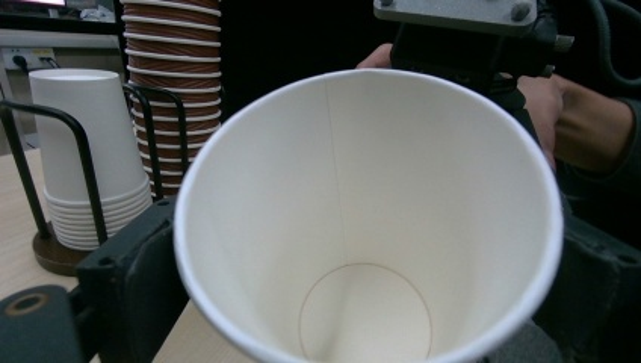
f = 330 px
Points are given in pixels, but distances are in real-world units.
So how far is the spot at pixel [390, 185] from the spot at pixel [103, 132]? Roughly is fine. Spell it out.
twenty-three centimetres

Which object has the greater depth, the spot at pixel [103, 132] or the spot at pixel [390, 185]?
the spot at pixel [103, 132]

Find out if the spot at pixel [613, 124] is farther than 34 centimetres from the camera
no

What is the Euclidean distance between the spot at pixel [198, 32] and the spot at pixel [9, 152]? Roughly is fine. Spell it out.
one hundred sixty-two centimetres

